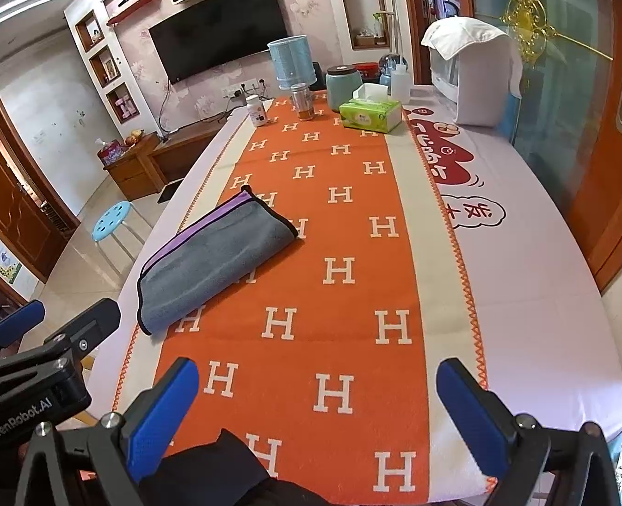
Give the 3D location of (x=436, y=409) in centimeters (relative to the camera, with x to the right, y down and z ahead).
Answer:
(13.6, 16.7, 25.1)

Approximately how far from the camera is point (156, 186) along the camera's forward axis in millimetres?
2310

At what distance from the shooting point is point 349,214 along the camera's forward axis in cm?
47.5

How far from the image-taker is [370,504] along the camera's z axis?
198mm

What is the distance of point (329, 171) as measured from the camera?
1.883 ft

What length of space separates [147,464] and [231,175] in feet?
2.19

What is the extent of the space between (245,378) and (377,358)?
164mm

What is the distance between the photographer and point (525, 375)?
243 millimetres

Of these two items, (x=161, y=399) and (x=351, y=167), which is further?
(x=351, y=167)

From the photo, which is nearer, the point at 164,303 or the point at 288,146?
the point at 164,303

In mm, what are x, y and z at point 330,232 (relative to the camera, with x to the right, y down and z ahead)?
(31, -34, 457)

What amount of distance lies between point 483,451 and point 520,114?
815 millimetres

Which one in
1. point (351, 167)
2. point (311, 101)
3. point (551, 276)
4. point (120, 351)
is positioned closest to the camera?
point (551, 276)

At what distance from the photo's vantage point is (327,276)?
0.40m

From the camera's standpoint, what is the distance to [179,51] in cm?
172.0

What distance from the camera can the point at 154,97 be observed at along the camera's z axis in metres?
2.08

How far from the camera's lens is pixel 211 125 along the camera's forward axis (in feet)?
7.00

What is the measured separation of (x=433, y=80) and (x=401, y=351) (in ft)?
2.58

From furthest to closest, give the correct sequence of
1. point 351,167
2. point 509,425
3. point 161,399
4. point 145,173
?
point 145,173 > point 351,167 > point 161,399 > point 509,425

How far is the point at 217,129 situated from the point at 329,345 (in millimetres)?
2142

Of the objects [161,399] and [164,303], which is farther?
[164,303]

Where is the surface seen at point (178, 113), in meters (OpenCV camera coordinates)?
(-1.253, -1.343, 2.246)

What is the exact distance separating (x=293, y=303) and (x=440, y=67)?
75.2 cm
